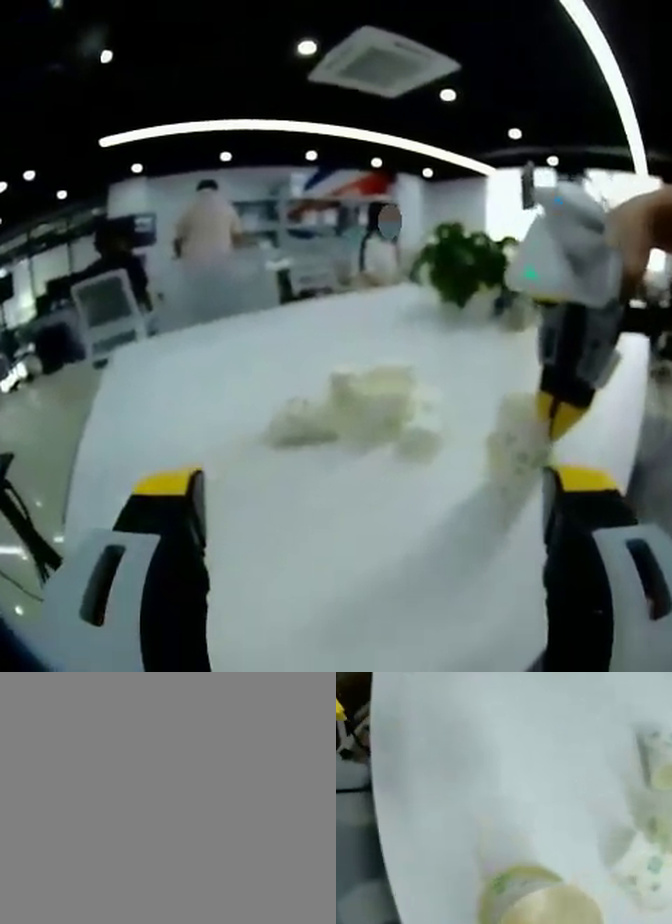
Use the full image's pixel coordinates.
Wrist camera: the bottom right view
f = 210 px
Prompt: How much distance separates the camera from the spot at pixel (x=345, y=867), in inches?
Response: 7.7 in

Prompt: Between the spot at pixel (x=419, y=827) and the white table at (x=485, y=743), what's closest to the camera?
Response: The spot at pixel (x=419, y=827)

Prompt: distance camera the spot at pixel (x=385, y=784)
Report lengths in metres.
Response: 0.249 m

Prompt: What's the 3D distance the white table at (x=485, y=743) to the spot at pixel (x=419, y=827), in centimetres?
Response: 13.3 cm

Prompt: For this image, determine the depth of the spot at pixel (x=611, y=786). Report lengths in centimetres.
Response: 24.9 cm

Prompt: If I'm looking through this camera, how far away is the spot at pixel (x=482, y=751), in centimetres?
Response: 26.2 cm

